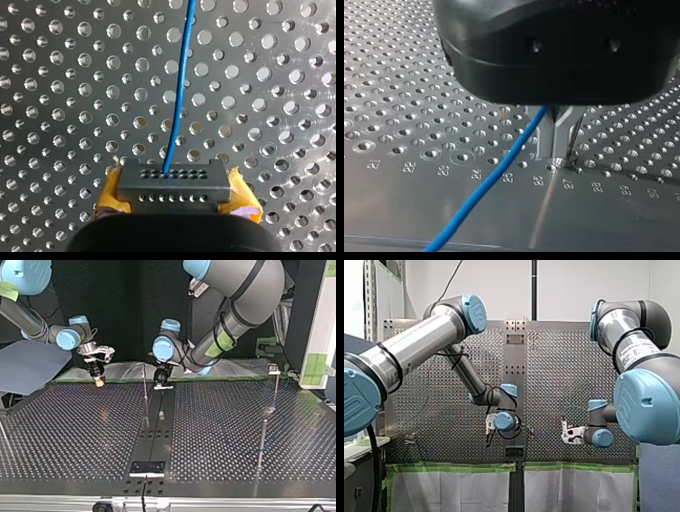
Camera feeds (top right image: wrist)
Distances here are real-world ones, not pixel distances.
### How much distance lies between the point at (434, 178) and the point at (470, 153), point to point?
~0.034m

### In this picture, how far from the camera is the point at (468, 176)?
~0.219m

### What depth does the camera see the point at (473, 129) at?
~0.262m

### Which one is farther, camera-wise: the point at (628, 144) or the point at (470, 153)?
The point at (628, 144)

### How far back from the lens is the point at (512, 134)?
~0.267m

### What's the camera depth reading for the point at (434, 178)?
~0.212m

